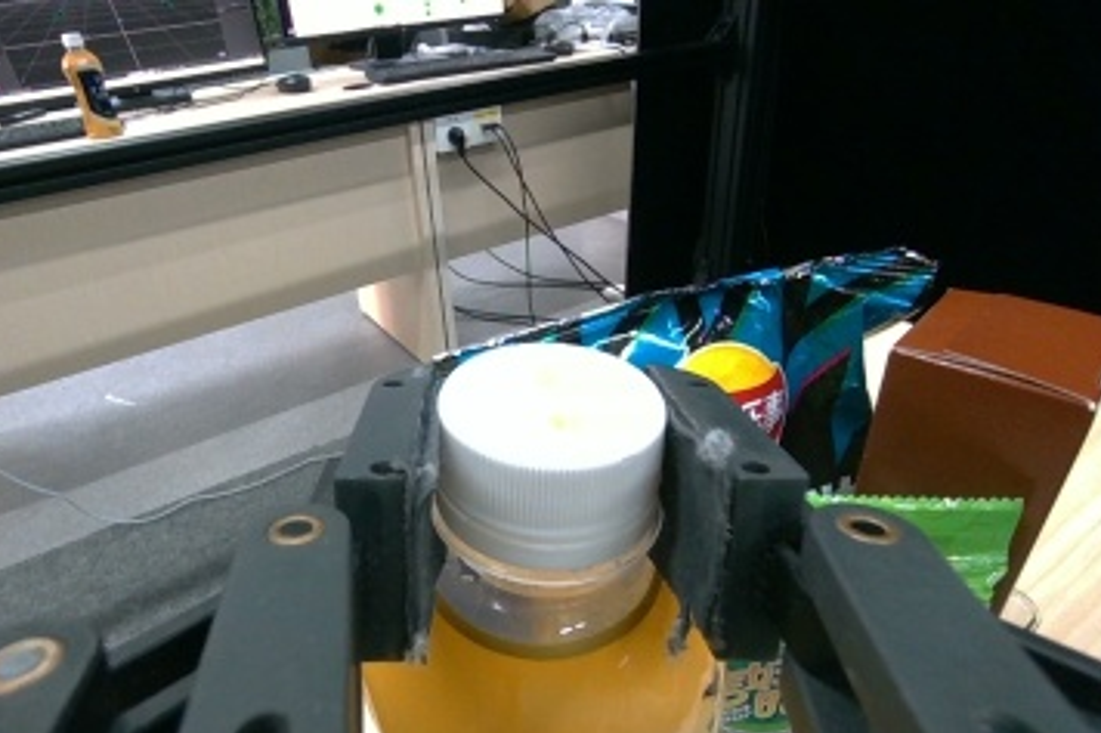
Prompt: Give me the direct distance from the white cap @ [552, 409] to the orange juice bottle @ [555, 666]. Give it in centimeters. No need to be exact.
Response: Approx. 3 centimeters.

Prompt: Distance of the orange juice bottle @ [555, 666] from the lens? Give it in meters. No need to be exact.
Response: Approx. 0.08 meters.

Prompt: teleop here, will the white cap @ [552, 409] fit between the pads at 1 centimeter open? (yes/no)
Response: No.

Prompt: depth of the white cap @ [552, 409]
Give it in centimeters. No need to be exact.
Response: Approx. 8 centimeters.

